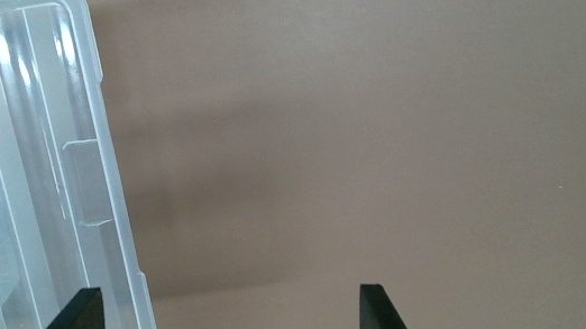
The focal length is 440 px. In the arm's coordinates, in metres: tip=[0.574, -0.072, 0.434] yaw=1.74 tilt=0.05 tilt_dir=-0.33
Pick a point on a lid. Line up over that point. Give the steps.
Lid: at (0, 190)
Going straight down, the gripper lands at: (257, 128)
Gap right in the image ≈ -0.254 m
Gap up in the image ≈ -0.035 m
Image right, in the arm's axes = (cos(yaw), sin(yaw)) = (cos(1.74), sin(1.74)) = (-0.168, 0.986)
Image up, in the arm's axes = (-sin(yaw), cos(yaw)) = (-0.986, -0.168)
Move = gap right · image right + gap up · image up = -0.254 · (-0.168, 0.986) + (-0.035) · (-0.986, -0.168) = (0.077, -0.245) m
Target = tip + move = (0.574, -0.072) + (0.077, -0.245) = (0.651, -0.317) m
Distance to move = √(0.077² + (-0.245)²) = 0.257 m
Lined up to begin with (within 0.02 m)? 0.257 ≥ 0.02, so no
